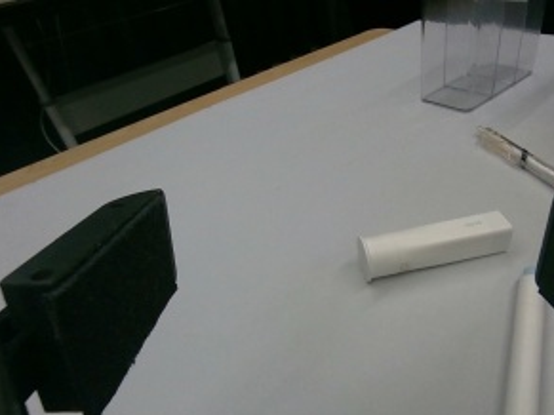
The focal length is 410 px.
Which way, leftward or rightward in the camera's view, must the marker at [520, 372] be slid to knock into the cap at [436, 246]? leftward
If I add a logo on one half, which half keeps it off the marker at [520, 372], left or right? left
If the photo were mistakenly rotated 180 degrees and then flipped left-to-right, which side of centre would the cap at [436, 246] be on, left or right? right
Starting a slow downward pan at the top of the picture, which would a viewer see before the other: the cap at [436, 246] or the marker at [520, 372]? the cap
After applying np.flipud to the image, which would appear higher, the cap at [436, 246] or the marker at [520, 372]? the marker
